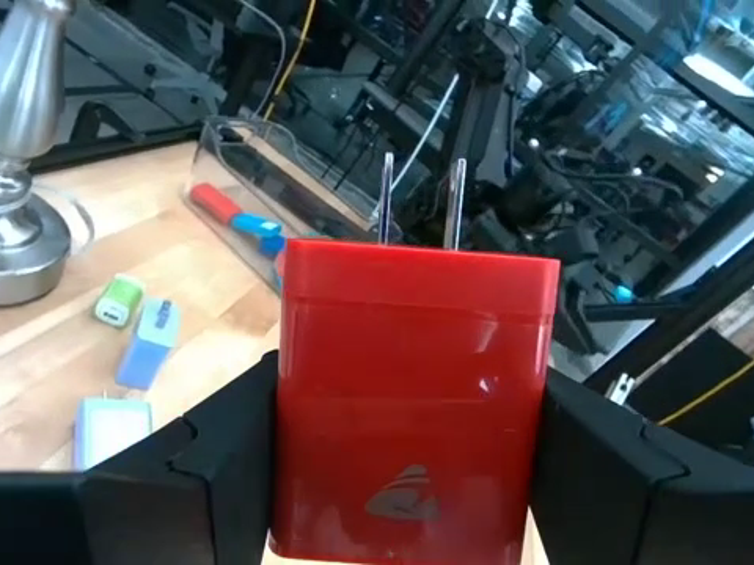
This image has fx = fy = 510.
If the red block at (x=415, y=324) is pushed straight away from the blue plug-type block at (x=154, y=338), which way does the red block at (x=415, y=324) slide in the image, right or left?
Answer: right
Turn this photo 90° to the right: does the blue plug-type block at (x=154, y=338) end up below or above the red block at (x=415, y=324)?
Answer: above
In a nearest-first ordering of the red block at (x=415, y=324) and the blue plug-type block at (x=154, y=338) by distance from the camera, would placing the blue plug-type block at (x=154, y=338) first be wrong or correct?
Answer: wrong
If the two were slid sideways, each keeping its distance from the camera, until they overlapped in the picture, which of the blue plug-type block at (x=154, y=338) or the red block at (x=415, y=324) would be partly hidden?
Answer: the blue plug-type block
